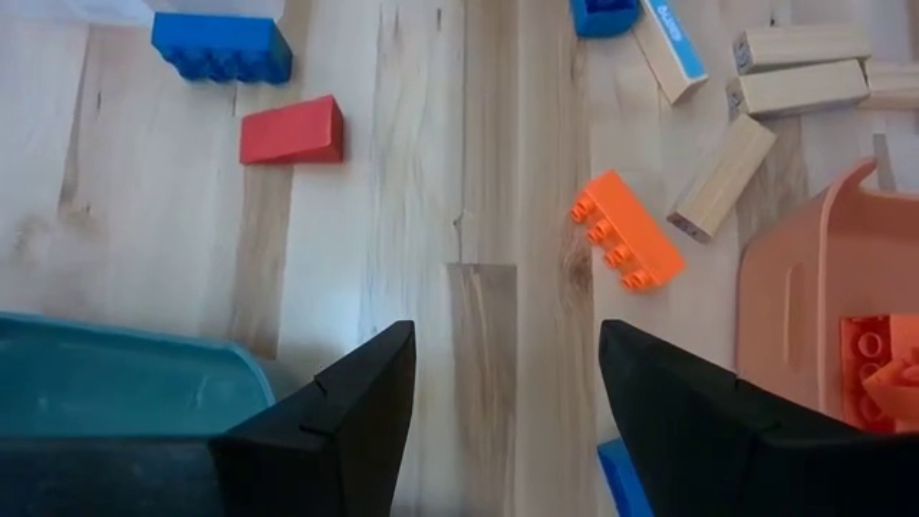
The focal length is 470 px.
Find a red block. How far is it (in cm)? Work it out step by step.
Pixel: (292, 134)
Edges: (290, 105), (292, 162)
Size in the image = sqrt((292 - 290)**2 + (162 - 105)**2) = 57 px
Real size ~ 3.2 cm
Depth = focal length * real size / size in the image = 470 * 3.2 / 57 = 26.4 cm
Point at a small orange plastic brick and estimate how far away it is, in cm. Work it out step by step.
Pixel: (623, 230)
Edges: (587, 187), (663, 285)
Size in the image = sqrt((663 - 587)**2 + (285 - 187)**2) = 124 px
Real size ~ 6.3 cm
Depth = focal length * real size / size in the image = 470 * 6.3 / 124 = 23.9 cm
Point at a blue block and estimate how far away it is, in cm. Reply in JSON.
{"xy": [221, 49], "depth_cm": 24.9}
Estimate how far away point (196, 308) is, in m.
0.26
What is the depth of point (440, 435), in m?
0.25
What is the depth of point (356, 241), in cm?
26.5
